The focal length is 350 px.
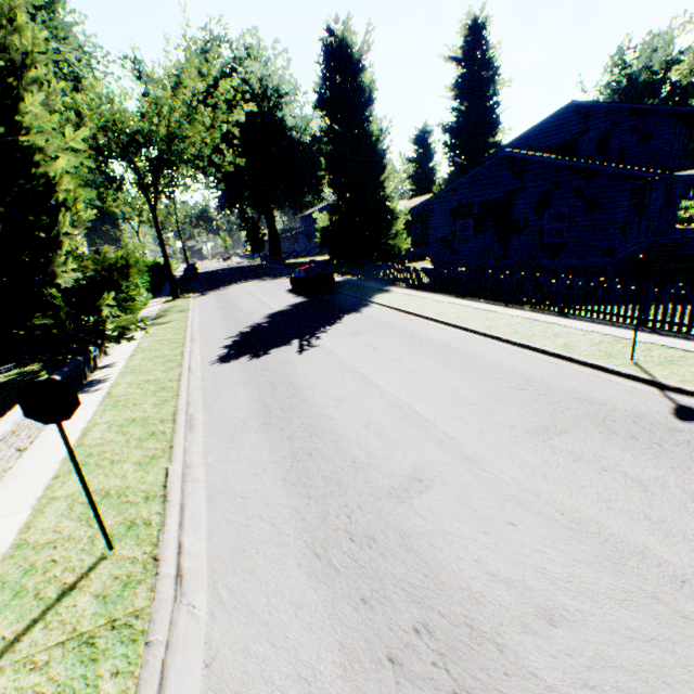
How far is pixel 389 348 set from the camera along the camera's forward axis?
35.3 ft

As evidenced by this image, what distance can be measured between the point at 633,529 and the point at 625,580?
76cm

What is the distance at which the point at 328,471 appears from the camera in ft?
18.1

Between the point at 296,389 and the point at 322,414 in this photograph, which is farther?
the point at 296,389

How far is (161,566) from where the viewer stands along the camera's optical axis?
4.05 meters

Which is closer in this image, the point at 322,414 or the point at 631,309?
the point at 322,414

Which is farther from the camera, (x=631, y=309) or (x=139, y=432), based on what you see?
(x=631, y=309)

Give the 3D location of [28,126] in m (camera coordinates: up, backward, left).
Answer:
(5.67, -8.91, 8.18)

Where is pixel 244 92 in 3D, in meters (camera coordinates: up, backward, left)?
(32.70, -44.62, 13.18)

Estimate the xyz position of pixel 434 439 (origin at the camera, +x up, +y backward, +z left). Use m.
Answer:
(-1.60, -5.98, -1.51)

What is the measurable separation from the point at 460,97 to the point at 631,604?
51.3 metres

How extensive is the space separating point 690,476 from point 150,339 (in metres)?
17.0

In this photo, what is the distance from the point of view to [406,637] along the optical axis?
124 inches

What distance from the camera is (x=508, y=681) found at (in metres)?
2.76

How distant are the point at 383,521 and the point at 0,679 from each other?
389 cm

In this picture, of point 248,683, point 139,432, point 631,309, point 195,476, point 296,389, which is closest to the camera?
point 248,683

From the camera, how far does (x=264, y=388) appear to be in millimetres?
8930

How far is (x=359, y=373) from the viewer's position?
360 inches

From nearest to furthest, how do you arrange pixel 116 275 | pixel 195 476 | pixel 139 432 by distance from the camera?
pixel 195 476 → pixel 139 432 → pixel 116 275

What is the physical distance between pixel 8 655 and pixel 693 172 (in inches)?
1061

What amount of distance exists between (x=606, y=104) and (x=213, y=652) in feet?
103

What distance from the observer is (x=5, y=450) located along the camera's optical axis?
6410 millimetres

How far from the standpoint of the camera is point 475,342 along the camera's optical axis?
10.5 meters
